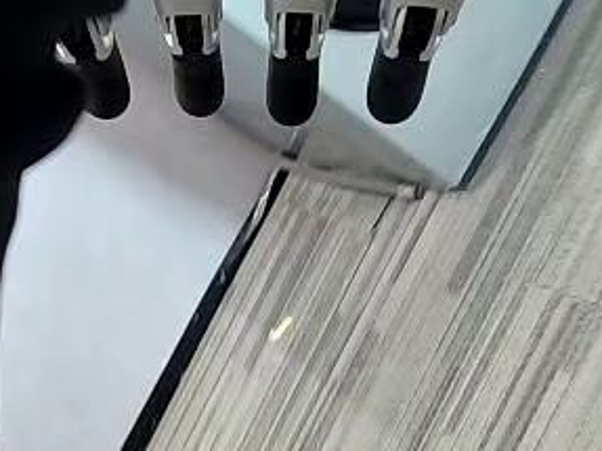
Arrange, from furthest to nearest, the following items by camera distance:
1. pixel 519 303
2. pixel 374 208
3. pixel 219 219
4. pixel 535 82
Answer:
1. pixel 219 219
2. pixel 374 208
3. pixel 535 82
4. pixel 519 303

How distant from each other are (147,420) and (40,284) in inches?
15.91

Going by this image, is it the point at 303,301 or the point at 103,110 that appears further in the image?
the point at 303,301

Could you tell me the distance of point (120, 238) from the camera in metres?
1.299

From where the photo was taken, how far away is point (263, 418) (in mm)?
1178

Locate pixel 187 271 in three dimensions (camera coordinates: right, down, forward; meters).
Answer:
(-0.245, 0.098, 1.395)

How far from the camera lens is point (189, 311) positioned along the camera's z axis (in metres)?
1.419

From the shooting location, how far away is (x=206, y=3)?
0.145m

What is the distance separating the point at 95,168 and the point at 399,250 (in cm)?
59.0

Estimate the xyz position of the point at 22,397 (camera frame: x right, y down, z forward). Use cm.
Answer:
(-55.6, 34.1, 126.1)

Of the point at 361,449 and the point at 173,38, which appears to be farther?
the point at 361,449

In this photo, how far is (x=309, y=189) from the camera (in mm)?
1368

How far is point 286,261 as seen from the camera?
52.22 inches

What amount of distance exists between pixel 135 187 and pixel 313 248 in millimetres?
372

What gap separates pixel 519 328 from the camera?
2.907ft

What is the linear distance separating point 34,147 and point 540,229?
925 mm

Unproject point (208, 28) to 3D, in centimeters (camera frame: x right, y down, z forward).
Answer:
(-2.2, -4.6, 15.5)

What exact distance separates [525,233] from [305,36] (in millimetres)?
837

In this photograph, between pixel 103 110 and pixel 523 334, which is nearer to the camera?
pixel 103 110

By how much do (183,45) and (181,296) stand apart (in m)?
1.275

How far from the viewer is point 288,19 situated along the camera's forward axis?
0.157 metres

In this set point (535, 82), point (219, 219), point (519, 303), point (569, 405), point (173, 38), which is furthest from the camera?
point (219, 219)

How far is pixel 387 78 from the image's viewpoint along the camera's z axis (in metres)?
0.176
